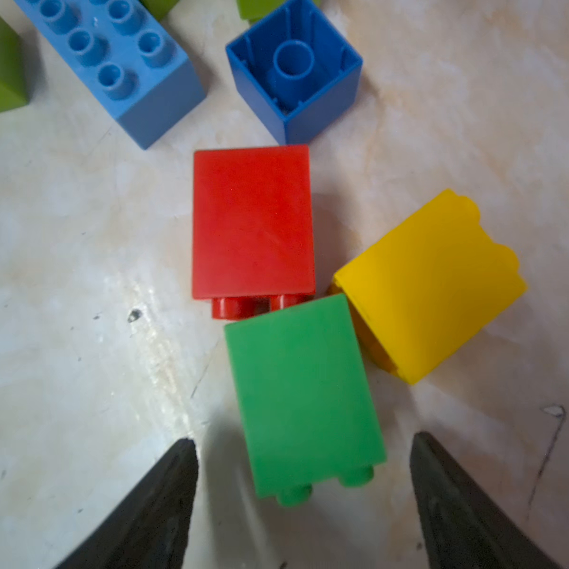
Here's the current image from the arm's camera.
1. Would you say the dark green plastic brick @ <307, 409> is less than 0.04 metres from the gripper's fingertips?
yes
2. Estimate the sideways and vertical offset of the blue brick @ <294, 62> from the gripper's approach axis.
4 millimetres left, then 99 millimetres up
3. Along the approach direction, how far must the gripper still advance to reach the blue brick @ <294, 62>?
64 millimetres
